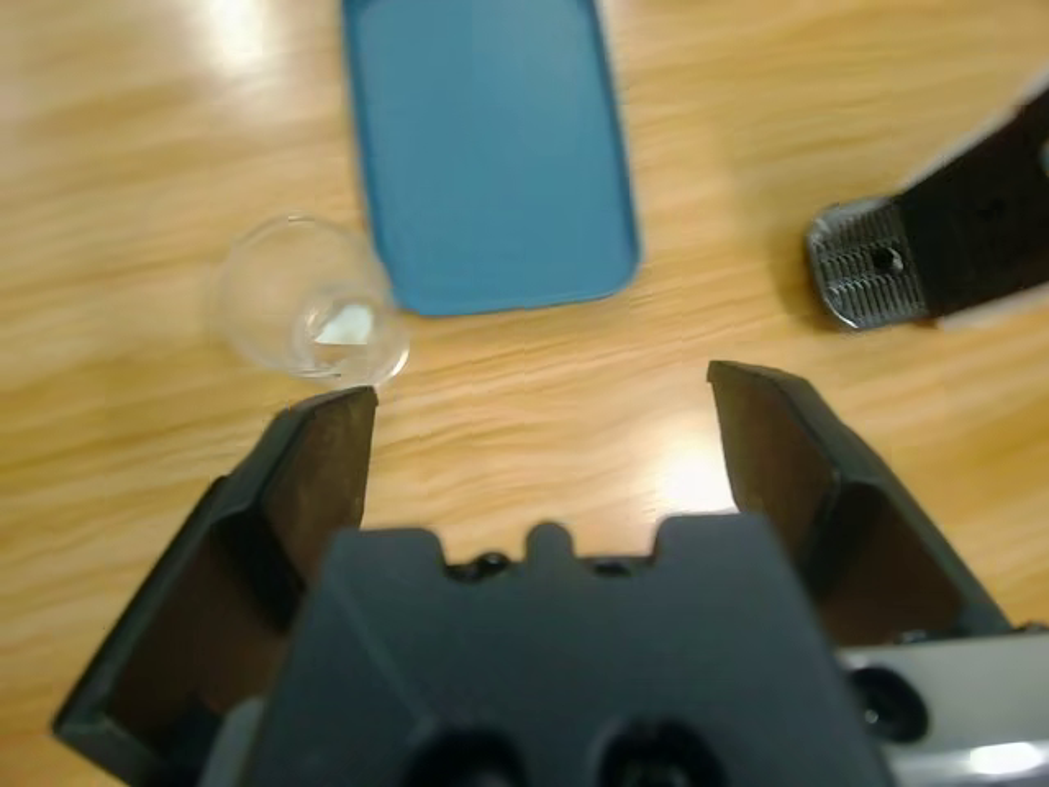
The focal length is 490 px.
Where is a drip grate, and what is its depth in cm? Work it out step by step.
Position in the image: (869, 279)
Edges: (844, 205), (880, 324)
Span in pixels = sqrt((880 - 844)^2 + (324 - 205)^2) = 124 px
Actual span: about 8.3 cm
Depth = focal length * actual span / span in pixels = 490 * 8.3 / 124 = 32.8 cm
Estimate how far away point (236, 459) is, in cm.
28.7
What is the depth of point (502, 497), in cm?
30.4
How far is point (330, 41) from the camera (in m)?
0.312
